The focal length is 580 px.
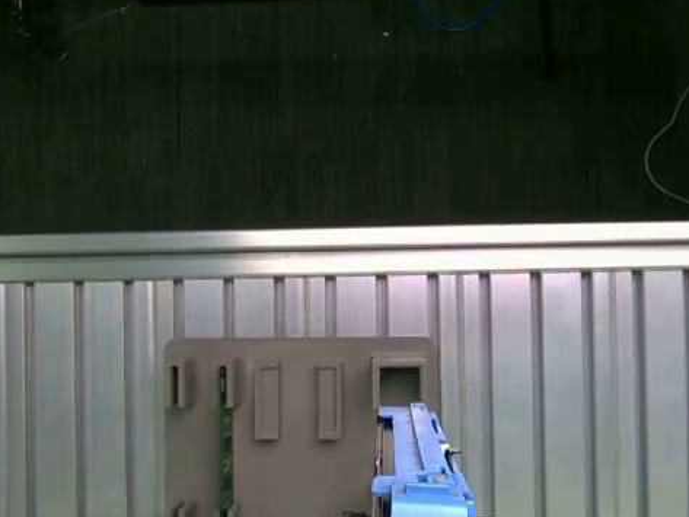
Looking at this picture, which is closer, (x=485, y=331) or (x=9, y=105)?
(x=485, y=331)

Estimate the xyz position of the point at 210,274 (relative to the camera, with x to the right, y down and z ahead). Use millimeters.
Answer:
(-103, 13, 455)

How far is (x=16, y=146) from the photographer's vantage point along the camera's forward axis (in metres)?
1.34

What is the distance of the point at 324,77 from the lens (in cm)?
130.3

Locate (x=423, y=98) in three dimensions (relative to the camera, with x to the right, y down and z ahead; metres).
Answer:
(0.175, -0.352, 1.283)

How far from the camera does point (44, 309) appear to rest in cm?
46.2

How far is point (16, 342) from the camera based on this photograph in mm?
461

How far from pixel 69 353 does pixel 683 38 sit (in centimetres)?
138.1

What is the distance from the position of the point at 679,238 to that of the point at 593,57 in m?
0.98

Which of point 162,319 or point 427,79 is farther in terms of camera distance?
point 427,79

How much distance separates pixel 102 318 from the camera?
18.04 inches

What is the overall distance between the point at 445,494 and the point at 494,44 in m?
1.31

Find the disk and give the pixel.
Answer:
[421, 476]

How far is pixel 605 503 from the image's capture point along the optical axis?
421 mm

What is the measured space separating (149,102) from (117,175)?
0.580ft

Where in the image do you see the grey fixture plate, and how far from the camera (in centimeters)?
[294, 433], 43.1 centimeters

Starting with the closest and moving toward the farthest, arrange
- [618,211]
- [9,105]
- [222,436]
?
1. [222,436]
2. [618,211]
3. [9,105]

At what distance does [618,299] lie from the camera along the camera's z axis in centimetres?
43.3

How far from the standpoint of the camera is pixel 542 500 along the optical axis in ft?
1.39
